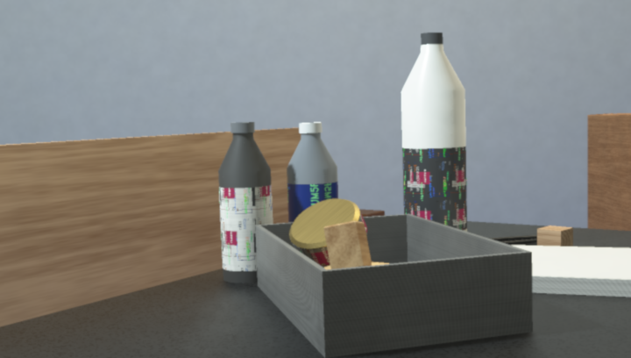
How far is the block near (347, 245) from me, looking through this camera, in centimetres?
77.4 centimetres

How far is the bottle near (434, 138) from me, looking through this camera, in centimetres?
104.2 centimetres

How far is point (627, 275) from me, looking through this camera, in centimetres?
84.4 centimetres

